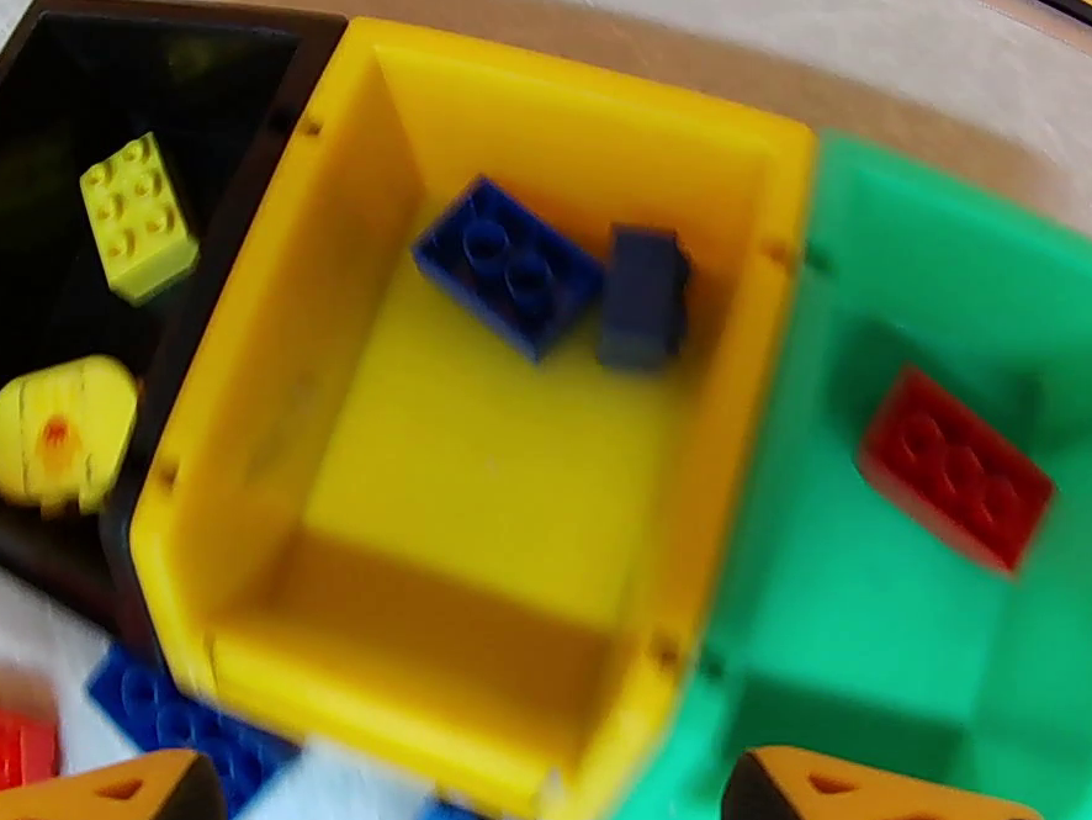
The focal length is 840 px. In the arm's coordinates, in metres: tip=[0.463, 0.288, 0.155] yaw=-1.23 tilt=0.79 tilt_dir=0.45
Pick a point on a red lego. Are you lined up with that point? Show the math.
Red lego: at (929, 454)
Going straight down, the gripper lands at: (514, 681)
Error right in the picture ~ 0.120 m
Error up in the picture ~ 0.054 m
Picture right, in the arm's axes = (cos(yaw), sin(yaw)) = (cos(-1.23), sin(-1.23)) = (0.334, -0.942)
Picture up, in the arm's axes = (-sin(yaw), cos(yaw)) = (0.942, 0.334)
Move = error right * picture right + error up * picture up = 0.120 * (0.334, -0.942) + 0.054 * (0.942, 0.334) = (0.091, -0.095) m
Goal = tip + move = (0.463, 0.288) + (0.091, -0.095) = (0.554, 0.193) m
Distance to move = sqrt(0.091**2 + (-0.095)**2) = 0.132 m
Lined up (within 0.02 m)? 0.132 >= 0.02, so no
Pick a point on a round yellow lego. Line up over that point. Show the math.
Round yellow lego: at (58, 427)
Going straight down, the gripper lands at: (514, 681)
Error right in the picture ~ -0.136 m
Error up in the picture ~ 0.072 m
Picture right, in the arm's axes = (cos(yaw), sin(yaw)) = (cos(-1.23), sin(-1.23)) = (0.334, -0.942)
Picture up, in the arm's axes = (-sin(yaw), cos(yaw)) = (0.942, 0.334)
Move = error right * picture right + error up * picture up = -0.136 * (0.334, -0.942) + 0.072 * (0.942, 0.334) = (0.022, 0.152) m
Goal = tip + move = (0.463, 0.288) + (0.022, 0.152) = (0.485, 0.440) m
Distance to move = sqrt(0.022**2 + 0.152**2) = 0.154 m
Already lined up (within 0.02 m)? 0.154 >= 0.02, so no
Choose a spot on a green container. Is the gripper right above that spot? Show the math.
Green container: at (853, 638)
Going straight down, the gripper lands at: (514, 681)
Error right in the picture ~ 0.101 m
Error up in the picture ~ 0.004 m
Picture right, in the arm's axes = (cos(yaw), sin(yaw)) = (cos(-1.23), sin(-1.23)) = (0.334, -0.942)
Picture up, in the arm's axes = (-sin(yaw), cos(yaw)) = (0.942, 0.334)
Move = error right * picture right + error up * picture up = 0.101 * (0.334, -0.942) + 0.004 * (0.942, 0.334) = (0.038, -0.094) m
Goal = tip + move = (0.463, 0.288) + (0.038, -0.094) = (0.501, 0.194) m
Distance to move = sqrt(0.038**2 + (-0.094)**2) = 0.101 m
Lined up (within 0.02 m)? 0.101 >= 0.02, so no
